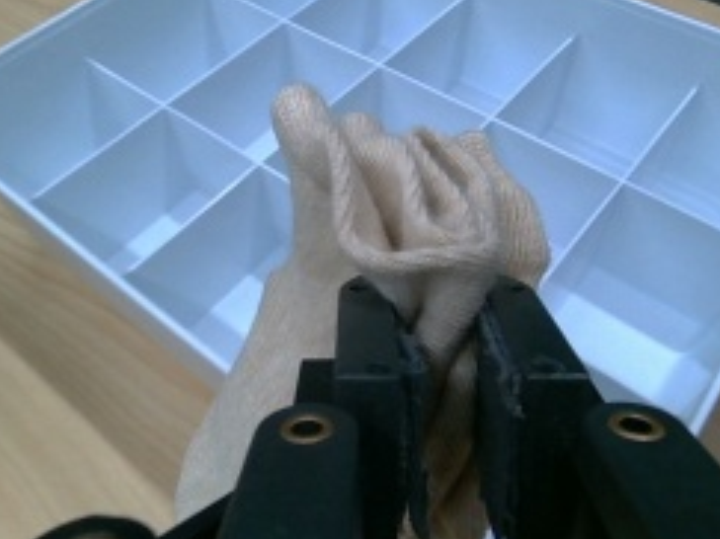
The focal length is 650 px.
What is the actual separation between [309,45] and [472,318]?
261 millimetres

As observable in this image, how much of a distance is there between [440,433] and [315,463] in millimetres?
36

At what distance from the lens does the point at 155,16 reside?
0.33m

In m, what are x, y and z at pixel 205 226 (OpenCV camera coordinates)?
(-0.062, -0.017, 0.261)

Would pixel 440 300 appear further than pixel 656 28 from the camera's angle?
No

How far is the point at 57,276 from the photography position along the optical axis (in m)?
0.31

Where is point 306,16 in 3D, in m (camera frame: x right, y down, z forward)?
(-0.027, -0.130, 0.332)

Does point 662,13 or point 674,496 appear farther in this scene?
point 662,13

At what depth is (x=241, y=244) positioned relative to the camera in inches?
11.28

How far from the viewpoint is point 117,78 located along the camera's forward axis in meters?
0.30

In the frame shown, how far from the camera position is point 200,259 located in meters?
0.27

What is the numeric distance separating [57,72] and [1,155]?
0.156 feet

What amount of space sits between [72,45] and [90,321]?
0.13m

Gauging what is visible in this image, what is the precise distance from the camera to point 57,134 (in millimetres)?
324

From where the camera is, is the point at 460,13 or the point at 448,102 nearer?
the point at 448,102

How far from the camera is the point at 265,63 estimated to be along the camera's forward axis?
325 mm

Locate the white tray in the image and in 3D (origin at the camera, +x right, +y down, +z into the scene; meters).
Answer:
(16, 158), at (-0.162, -0.052, 0.307)

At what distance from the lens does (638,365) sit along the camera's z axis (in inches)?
10.33
